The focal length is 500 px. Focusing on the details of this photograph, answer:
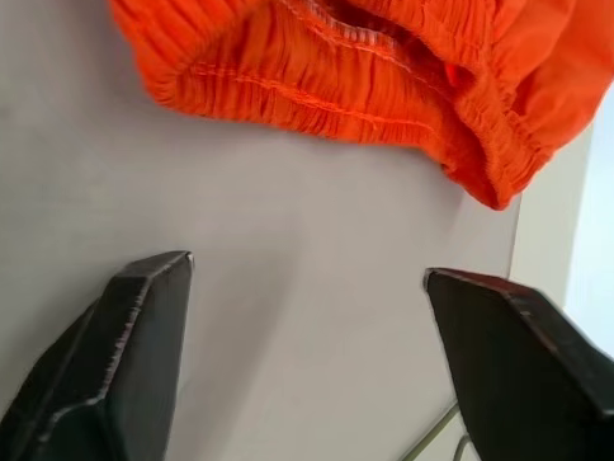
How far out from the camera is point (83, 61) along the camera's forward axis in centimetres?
7.8

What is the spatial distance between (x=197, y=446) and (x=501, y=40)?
15.2 cm

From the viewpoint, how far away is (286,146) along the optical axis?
123mm

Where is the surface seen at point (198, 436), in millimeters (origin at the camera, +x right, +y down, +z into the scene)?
(-25, 47, 112)

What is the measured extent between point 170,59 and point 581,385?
0.072 metres

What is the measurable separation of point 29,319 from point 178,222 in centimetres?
3.3

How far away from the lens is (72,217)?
81mm

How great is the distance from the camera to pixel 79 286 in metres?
0.083

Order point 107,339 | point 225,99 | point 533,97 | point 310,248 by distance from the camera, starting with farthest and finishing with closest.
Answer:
point 533,97 > point 310,248 > point 225,99 > point 107,339

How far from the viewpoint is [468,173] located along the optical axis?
20.2 cm

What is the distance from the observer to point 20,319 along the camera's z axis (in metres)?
0.076

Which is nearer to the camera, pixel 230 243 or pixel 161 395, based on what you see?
pixel 161 395

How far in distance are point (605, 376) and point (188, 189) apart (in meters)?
0.075

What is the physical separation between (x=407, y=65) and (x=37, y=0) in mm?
98

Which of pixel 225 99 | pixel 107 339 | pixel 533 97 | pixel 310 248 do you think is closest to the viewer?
pixel 107 339

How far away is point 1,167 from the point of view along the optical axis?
72 millimetres

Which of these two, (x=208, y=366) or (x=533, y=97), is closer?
(x=208, y=366)

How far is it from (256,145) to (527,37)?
118 millimetres

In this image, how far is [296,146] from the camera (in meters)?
0.126

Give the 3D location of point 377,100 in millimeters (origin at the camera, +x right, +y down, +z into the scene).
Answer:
(18, -34, 134)

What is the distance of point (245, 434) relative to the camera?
0.127 metres

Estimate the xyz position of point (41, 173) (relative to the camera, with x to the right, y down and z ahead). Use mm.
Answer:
(-42, -9, 76)

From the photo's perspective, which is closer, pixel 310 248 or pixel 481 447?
pixel 481 447
